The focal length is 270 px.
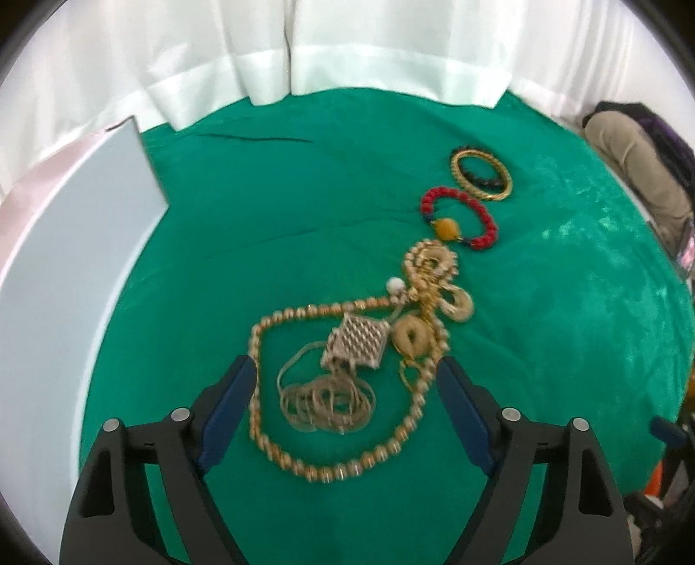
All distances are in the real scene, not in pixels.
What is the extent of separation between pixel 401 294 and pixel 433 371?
1.94 inches

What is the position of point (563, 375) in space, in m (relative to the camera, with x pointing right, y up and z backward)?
(0.149, -0.060, -0.131)

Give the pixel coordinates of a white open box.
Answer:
[65,261]

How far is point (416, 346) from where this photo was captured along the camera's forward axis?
0.468ft

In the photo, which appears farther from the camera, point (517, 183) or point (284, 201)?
point (517, 183)

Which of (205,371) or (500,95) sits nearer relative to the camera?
(205,371)

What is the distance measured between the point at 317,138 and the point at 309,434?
0.916 ft

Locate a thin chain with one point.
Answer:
(326, 400)

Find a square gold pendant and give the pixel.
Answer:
(359,341)

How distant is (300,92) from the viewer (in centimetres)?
34.2

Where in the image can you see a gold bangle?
(480, 174)

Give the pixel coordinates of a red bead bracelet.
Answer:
[461, 217]

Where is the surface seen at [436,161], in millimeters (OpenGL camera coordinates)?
(96, 133, -249)

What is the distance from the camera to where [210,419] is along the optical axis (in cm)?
6.7

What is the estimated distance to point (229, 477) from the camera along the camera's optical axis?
102 mm

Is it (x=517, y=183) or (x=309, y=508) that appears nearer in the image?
(x=309, y=508)

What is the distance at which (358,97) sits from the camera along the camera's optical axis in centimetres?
33.2

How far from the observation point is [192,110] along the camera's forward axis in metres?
0.29

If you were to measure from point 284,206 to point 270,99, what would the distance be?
0.856 ft

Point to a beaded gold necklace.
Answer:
[261, 383]

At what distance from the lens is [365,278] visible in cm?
16.9

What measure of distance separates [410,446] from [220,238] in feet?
0.61

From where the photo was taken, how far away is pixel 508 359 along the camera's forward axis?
0.14 metres
